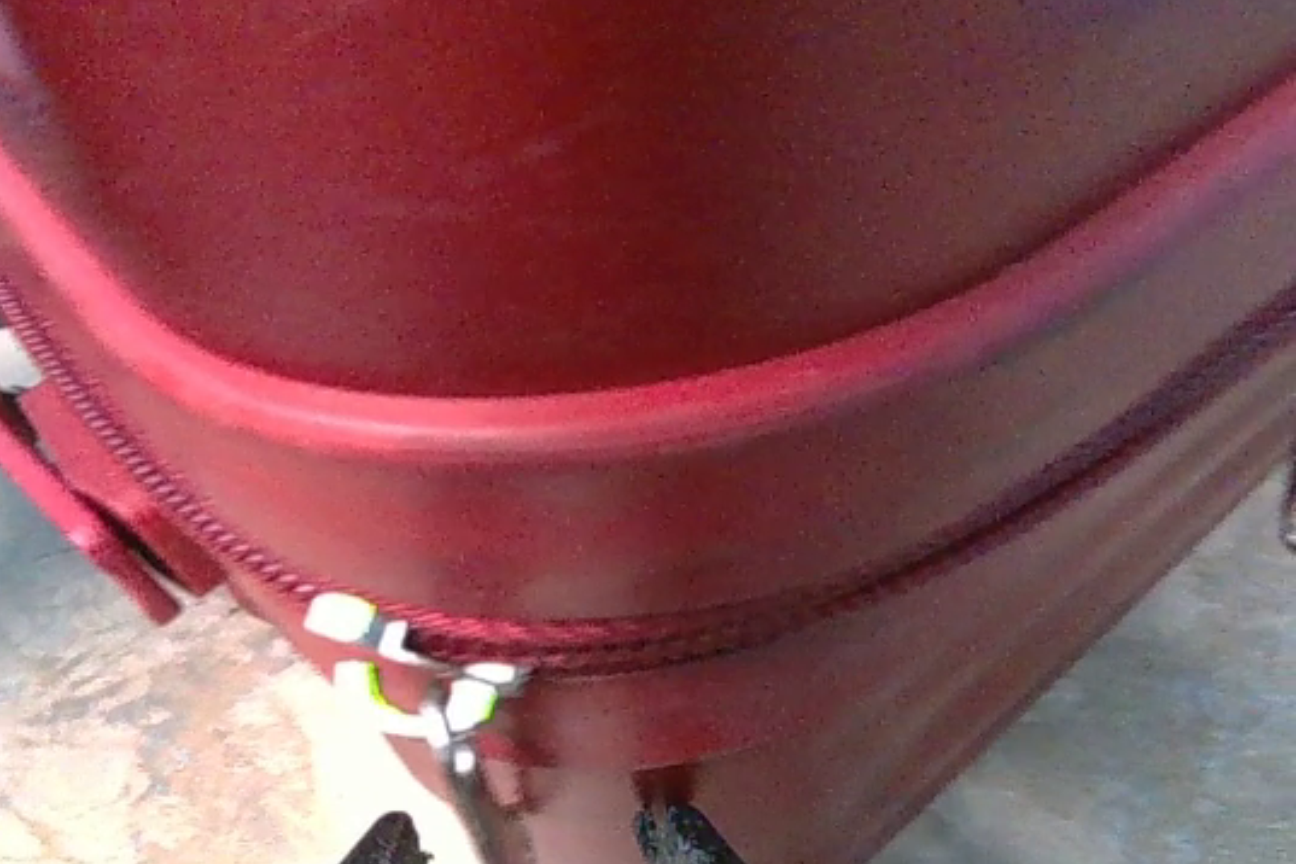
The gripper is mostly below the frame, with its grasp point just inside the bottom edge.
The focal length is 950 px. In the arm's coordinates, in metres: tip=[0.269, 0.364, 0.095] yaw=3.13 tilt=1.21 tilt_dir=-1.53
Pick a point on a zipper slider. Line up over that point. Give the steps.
Zipper slider: at (440, 698)
Spot straight below the gripper: (538, 857)
Offset right in the picture ≈ -0.005 m
Offset up in the picture ≈ 0.006 m
Picture right, in the arm's axes = (cos(yaw), sin(yaw)) = (cos(3.13), sin(3.13)) = (-1.000, 0.012)
Picture up, in the arm's axes = (-sin(yaw), cos(yaw)) = (-0.012, -1.000)
Move = offset right · picture right + offset up · picture up = -0.005 · (-1.000, 0.012) + 0.006 · (-0.012, -1.000) = (0.005, -0.006) m
Target = tip + move = (0.269, 0.364) + (0.005, -0.006) = (0.274, 0.358) m
Distance to move = √(0.005² + (-0.006)²) = 0.008 m
Lined up before the move (within 0.02 m)? 0.008 < 0.02, so yes
